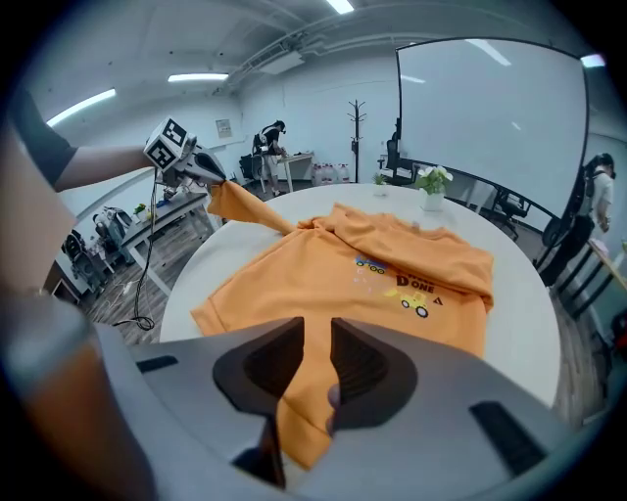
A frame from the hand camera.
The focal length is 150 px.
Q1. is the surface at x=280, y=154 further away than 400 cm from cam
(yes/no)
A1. no

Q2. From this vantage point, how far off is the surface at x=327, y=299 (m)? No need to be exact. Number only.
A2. 0.20

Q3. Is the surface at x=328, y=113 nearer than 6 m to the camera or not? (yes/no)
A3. yes

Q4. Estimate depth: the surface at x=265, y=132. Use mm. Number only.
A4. 2275

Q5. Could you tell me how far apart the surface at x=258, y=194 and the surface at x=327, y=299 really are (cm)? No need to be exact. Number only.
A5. 373

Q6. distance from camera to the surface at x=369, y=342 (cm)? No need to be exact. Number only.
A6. 7

